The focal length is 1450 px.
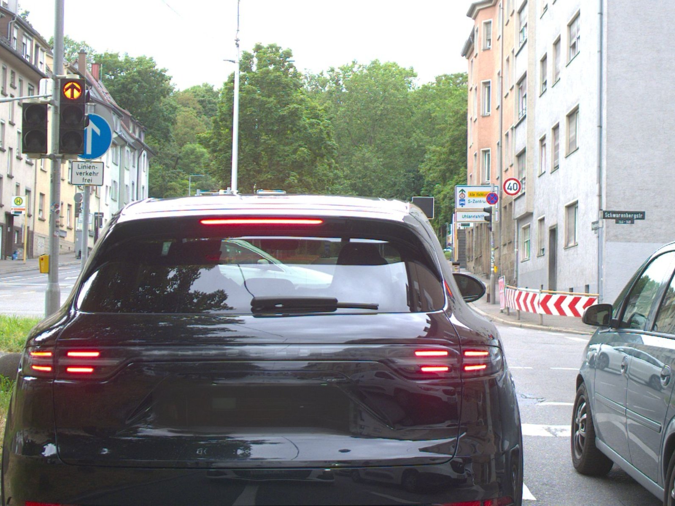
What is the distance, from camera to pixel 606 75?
38.1m

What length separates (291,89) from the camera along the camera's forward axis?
6410 cm

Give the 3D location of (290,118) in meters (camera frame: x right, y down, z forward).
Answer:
(-2.00, -5.66, 61.19)

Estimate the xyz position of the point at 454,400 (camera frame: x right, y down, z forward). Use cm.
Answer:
(40, 50, 497)

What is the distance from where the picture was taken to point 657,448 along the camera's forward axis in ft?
24.5

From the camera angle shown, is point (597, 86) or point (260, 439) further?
point (597, 86)

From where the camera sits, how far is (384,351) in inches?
193

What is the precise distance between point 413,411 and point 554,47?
44.9m

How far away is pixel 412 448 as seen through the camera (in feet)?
16.2

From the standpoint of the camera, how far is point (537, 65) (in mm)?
51811

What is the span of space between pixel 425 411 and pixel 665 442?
2708 mm

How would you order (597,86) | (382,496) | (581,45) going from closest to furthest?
(382,496) < (597,86) < (581,45)

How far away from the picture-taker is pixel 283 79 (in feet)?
202

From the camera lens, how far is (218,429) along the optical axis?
485 cm

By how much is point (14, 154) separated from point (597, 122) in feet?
146

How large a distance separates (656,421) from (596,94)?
3341cm

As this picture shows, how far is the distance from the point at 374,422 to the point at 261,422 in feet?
1.30

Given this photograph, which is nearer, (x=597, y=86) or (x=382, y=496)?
(x=382, y=496)

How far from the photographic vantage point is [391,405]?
4.86 m

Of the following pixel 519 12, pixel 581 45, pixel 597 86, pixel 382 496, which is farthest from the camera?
pixel 519 12

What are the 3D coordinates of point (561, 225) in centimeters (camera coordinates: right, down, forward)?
(715, -87, 4614)

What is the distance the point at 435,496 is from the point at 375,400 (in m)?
0.38

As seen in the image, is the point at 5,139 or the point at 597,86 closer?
the point at 597,86
